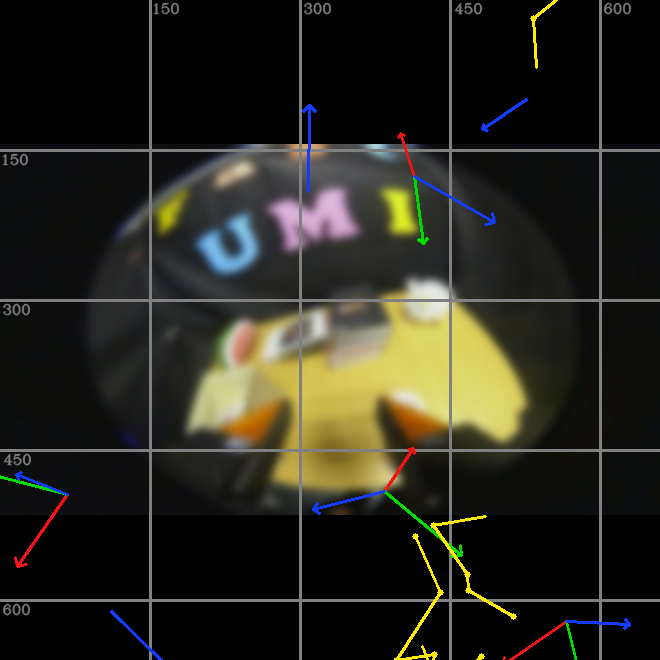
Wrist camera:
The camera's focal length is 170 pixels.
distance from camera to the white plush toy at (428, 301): 49.0 centimetres
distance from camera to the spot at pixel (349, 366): 49.5 centimetres
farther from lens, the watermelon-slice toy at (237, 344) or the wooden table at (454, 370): The watermelon-slice toy
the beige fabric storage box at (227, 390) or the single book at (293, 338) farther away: The single book
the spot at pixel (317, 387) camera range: 46.4 centimetres
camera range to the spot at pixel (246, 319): 89.0 centimetres
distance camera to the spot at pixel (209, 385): 36.4 centimetres
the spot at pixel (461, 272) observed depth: 70.6 centimetres
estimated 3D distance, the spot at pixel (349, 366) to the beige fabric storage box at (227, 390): 38.0 centimetres
